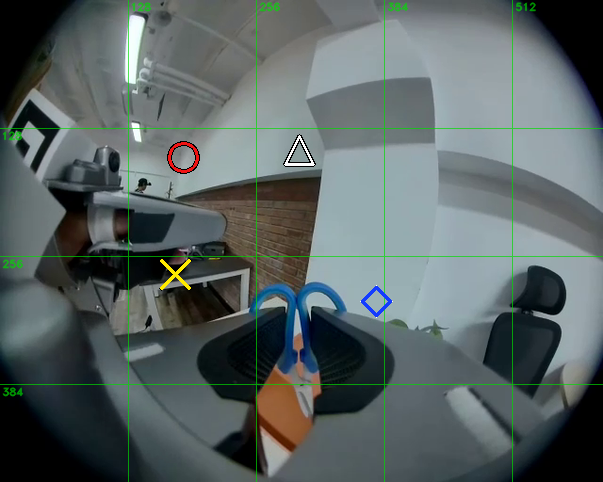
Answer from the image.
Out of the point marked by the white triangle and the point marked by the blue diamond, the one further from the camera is the point marked by the white triangle.
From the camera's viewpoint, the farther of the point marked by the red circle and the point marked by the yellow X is the point marked by the red circle.
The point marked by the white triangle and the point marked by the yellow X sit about one hundred three centimetres from each other.
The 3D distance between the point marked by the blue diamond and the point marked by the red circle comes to five hundred forty-six centimetres.
